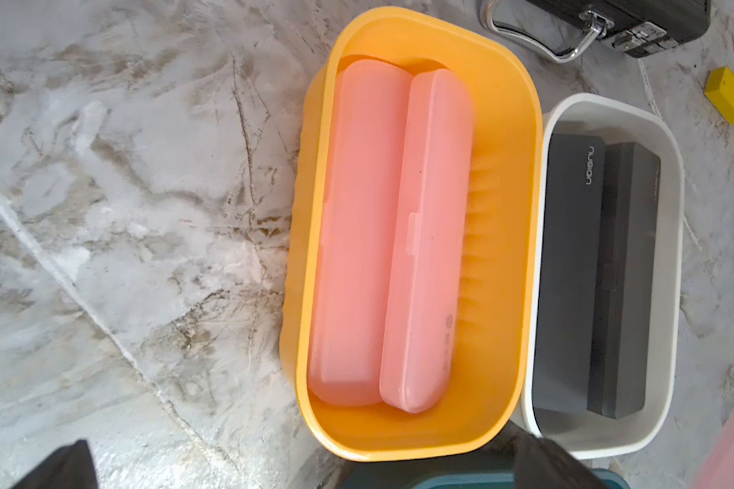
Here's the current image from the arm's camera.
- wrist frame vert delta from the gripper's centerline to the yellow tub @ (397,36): 6 cm up
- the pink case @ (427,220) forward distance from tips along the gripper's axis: 19 cm
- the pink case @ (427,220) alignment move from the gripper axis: 8 cm to the right, 5 cm down
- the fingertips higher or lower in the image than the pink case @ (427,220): lower
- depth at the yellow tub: 27 cm
